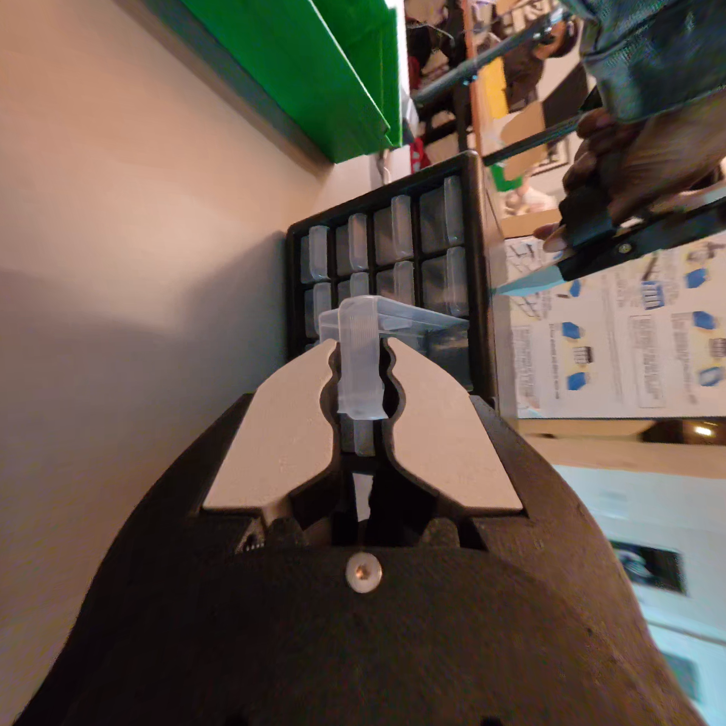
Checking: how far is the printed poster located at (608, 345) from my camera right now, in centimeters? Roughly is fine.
43
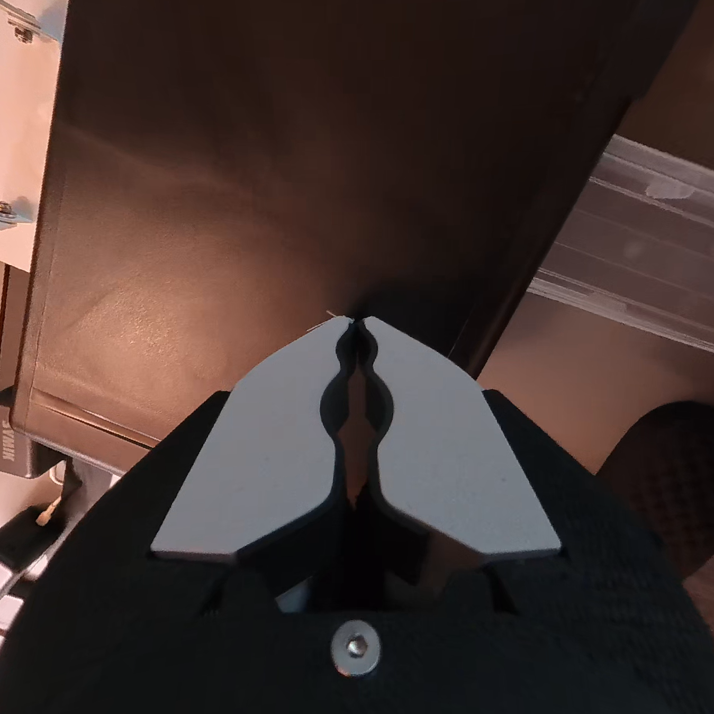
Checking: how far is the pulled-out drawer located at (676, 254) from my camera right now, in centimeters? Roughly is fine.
16
